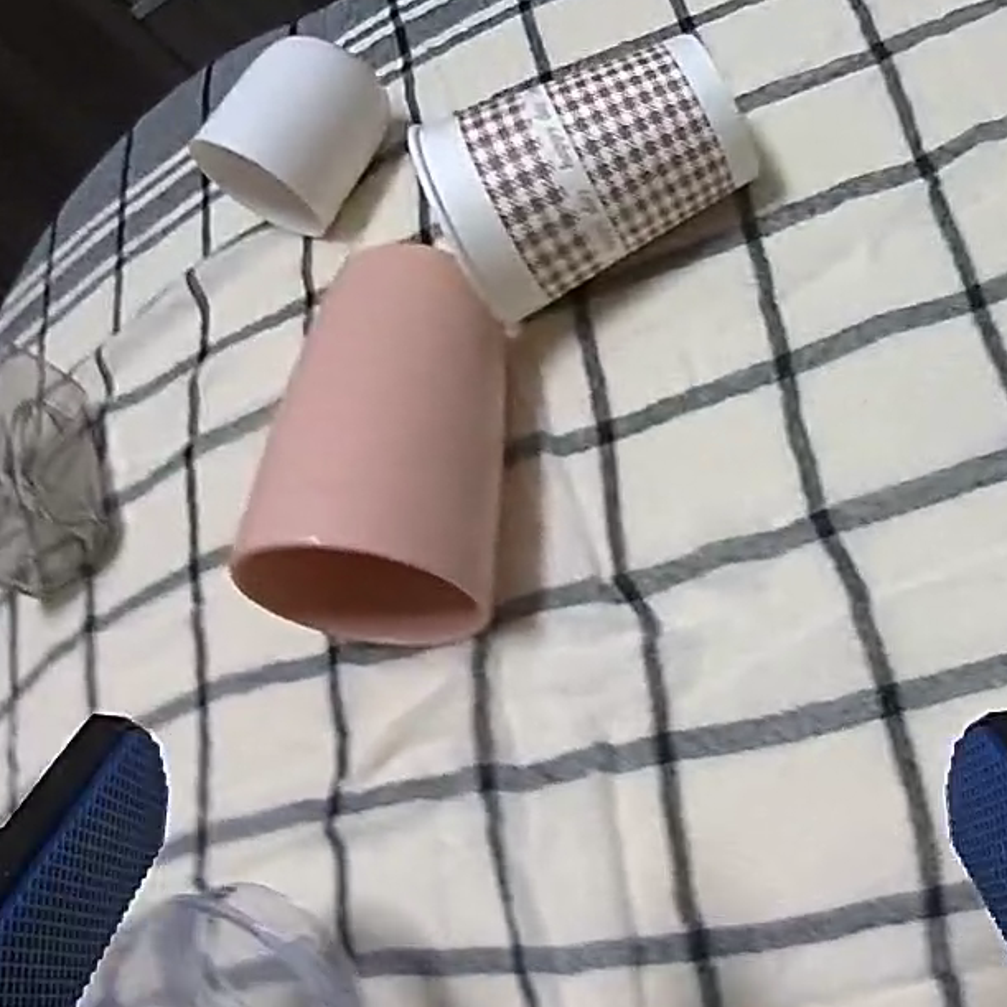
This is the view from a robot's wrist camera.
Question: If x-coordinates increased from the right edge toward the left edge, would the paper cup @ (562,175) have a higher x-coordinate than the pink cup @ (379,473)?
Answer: No

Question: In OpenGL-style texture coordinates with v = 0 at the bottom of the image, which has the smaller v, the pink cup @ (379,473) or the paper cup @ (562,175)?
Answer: The pink cup

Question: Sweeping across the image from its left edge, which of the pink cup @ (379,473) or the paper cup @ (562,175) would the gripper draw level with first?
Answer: The pink cup

